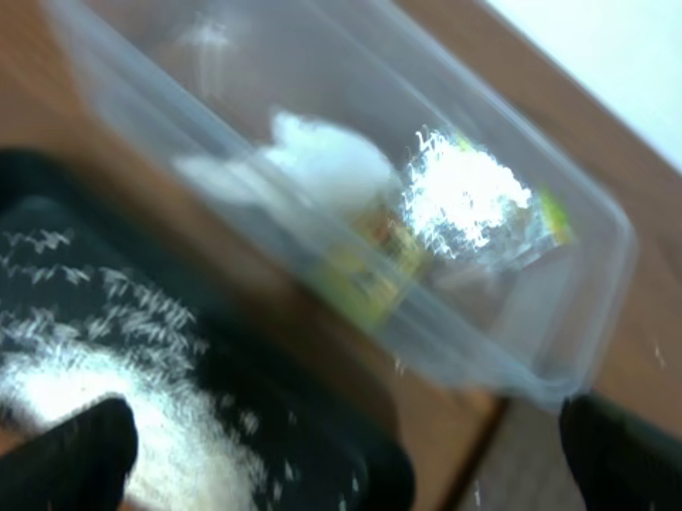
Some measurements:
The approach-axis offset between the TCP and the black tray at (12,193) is 16.0 cm.
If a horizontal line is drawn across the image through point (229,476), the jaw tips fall above it.
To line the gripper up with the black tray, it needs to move 17.6 cm to the left.
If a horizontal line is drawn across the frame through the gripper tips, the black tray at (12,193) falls above it.
